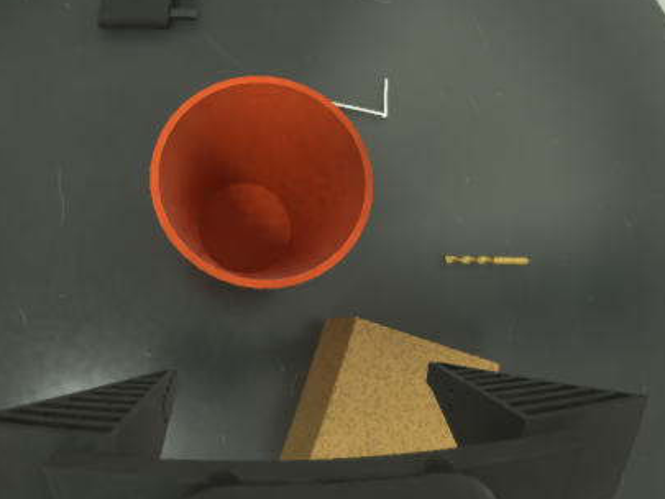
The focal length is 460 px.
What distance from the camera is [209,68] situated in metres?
0.270

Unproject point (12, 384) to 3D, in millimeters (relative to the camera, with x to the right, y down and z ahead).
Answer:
(-179, 77, 209)

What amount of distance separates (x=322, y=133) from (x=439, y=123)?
0.470 ft

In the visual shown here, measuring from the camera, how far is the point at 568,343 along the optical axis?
1.009 ft

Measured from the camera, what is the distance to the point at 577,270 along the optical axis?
0.319 metres

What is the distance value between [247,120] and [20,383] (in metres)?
0.192

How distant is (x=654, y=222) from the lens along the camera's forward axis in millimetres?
356

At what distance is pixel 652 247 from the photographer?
350 millimetres

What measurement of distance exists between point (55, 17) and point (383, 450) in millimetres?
335

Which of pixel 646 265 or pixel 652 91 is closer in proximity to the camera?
pixel 646 265

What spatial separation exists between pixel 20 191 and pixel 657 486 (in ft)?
1.849

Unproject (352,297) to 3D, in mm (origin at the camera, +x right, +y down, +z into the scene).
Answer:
(12, 28, 269)

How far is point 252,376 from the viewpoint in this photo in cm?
24.7

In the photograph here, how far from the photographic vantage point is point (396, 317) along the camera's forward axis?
274mm

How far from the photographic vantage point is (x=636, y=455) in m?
0.316

